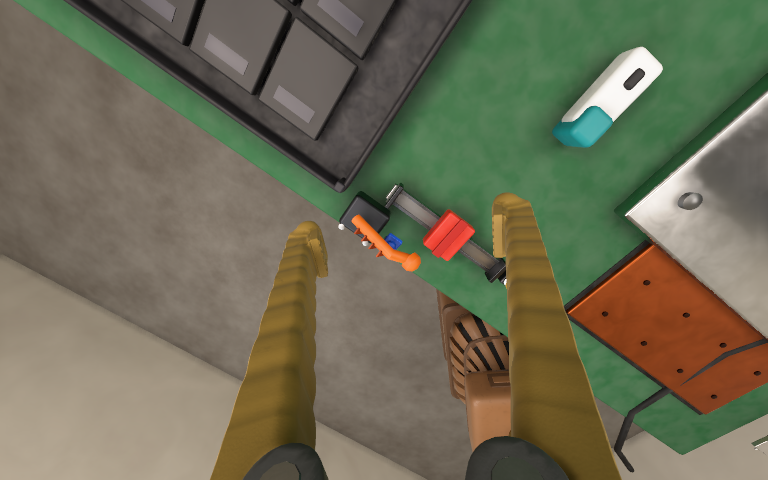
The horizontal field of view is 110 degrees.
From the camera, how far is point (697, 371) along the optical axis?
63.4 cm

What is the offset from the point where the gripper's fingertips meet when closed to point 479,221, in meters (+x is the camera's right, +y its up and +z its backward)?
(0.177, 0.029, -0.318)

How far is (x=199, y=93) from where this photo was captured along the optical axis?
0.45m

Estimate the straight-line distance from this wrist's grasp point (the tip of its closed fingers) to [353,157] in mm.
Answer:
329

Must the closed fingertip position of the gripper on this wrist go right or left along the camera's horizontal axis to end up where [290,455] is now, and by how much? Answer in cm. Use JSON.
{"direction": "left", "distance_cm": 3.8}

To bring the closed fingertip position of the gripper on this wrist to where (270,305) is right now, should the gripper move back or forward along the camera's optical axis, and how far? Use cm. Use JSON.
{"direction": "back", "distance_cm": 10.7}

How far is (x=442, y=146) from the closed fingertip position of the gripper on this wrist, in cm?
32.9

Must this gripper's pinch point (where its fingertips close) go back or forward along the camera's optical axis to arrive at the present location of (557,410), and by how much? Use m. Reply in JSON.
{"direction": "back", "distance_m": 0.172}

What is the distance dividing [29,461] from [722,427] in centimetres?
251.5

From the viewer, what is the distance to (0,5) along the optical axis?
1.17 metres

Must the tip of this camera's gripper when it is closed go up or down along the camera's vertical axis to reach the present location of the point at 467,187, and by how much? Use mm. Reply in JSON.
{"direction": "up", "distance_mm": 93}

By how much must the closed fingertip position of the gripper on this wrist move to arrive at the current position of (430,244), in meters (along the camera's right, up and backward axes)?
(0.072, -0.018, -0.290)

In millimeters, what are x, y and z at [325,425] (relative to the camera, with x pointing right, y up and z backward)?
(-444, -1408, -2049)

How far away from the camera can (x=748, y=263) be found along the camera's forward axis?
0.51 meters

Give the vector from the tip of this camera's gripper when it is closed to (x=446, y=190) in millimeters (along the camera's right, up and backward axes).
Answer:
(105, 89, -300)

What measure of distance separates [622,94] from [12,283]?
2.85 m

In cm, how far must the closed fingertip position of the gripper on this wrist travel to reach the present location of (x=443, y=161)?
32.7

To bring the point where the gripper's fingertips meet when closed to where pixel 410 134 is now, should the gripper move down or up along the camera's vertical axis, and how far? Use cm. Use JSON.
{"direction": "up", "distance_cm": 18.6}

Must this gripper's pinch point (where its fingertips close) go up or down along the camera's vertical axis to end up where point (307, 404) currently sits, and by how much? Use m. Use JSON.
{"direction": "down", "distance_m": 0.063}

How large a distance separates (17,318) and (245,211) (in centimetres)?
140.9
